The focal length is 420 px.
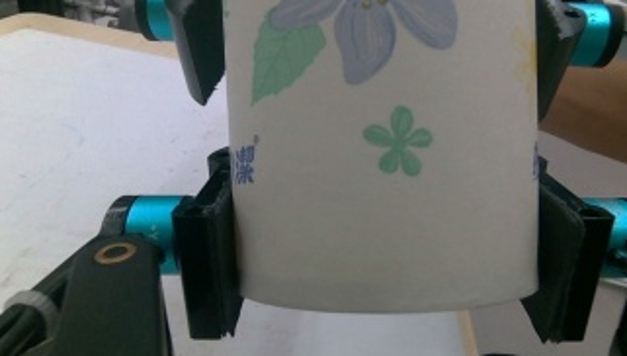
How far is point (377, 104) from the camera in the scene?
0.056 m

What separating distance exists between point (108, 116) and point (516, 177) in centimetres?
40.4

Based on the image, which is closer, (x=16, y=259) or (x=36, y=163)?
(x=16, y=259)

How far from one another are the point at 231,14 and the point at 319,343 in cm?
20.5

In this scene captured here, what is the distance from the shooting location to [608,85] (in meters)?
0.269

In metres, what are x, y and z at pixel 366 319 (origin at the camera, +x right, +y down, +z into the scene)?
(0.032, 0.085, 0.255)

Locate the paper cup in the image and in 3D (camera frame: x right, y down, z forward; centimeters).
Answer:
(379,120), at (0.9, -0.8, 5.6)

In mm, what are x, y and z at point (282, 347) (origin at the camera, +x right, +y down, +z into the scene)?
(-16, 91, 231)

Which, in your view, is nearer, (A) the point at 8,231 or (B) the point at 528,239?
(B) the point at 528,239

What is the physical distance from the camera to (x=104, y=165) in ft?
1.101

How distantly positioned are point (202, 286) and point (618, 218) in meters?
0.069

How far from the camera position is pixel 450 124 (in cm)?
5.6

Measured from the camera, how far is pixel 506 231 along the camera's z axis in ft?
0.198

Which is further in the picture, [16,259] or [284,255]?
[16,259]

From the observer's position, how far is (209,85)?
0.119 meters

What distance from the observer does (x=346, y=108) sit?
57 mm

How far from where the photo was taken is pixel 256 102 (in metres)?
0.063
